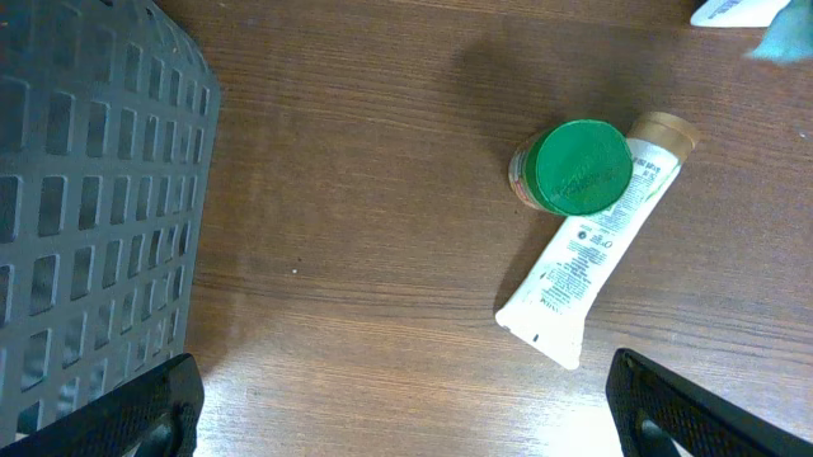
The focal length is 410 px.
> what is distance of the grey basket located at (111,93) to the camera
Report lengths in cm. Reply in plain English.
The camera is separated from the grey basket located at (111,93) by 20.9 cm.
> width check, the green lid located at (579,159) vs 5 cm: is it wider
Yes
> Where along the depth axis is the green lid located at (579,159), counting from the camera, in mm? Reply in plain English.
The green lid located at (579,159) lies at roughly 276 mm from the camera.
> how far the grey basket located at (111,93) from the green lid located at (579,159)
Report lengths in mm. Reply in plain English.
Going straight from the grey basket located at (111,93) to the green lid located at (579,159) covers 277 mm.
